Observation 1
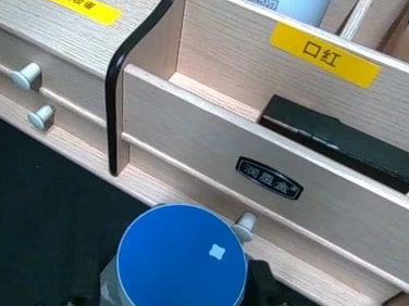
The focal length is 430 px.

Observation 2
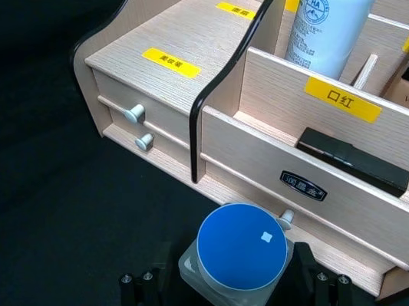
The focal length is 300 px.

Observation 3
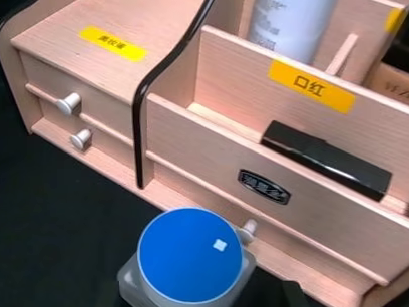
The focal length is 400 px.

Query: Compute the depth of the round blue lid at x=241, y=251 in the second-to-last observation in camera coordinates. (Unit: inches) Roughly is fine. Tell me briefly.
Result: Roughly 7 inches.
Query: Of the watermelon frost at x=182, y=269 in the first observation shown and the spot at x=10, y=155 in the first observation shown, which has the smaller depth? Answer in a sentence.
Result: The watermelon frost at x=182, y=269 in the first observation shown is closer to the camera.
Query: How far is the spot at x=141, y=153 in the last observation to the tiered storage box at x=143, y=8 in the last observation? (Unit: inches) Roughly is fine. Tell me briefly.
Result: About 4 inches.
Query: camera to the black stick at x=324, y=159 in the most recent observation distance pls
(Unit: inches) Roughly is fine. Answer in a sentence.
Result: The black stick at x=324, y=159 in the most recent observation sits about 9 inches away.
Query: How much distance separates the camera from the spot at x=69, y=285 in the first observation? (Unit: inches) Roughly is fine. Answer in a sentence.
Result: It's 8 inches away.
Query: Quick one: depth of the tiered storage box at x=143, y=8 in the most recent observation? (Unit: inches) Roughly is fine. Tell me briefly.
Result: Somewhere near 11 inches.
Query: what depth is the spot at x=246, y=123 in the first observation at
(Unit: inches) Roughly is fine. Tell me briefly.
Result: Roughly 7 inches.
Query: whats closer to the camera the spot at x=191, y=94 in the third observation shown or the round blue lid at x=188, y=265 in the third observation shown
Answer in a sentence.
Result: It looks like the round blue lid at x=188, y=265 in the third observation shown is nearer.
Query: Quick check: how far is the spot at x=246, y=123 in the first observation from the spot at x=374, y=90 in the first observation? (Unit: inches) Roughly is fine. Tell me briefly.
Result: 3 inches or so.
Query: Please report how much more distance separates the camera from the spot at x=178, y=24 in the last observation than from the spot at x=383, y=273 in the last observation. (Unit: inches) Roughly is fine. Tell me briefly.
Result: Around 3 inches deeper.
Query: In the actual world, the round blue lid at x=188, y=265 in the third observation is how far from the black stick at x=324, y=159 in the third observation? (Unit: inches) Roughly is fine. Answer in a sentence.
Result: My estimate is 4 inches.
